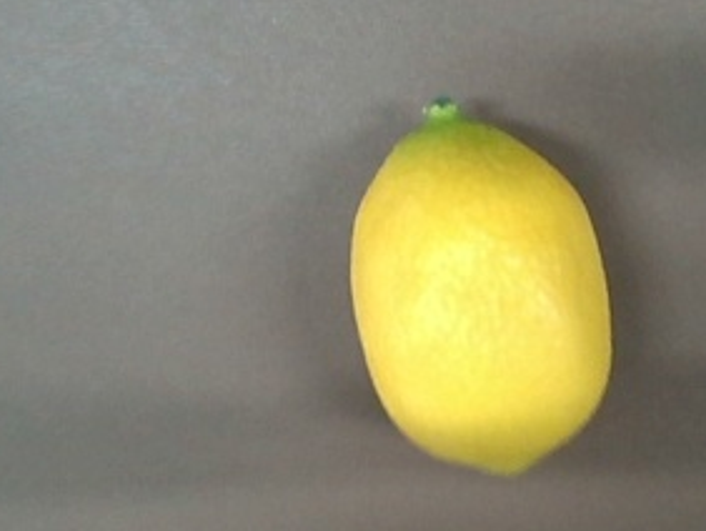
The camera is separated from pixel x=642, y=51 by 25.4 cm.
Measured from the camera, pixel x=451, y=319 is 21.4 cm away.
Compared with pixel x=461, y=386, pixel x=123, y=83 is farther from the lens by 5.6 cm.
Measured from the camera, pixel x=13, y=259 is 28.7 cm away.
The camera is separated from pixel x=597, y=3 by 25.4 cm.
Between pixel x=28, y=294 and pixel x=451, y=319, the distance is 13.4 cm.
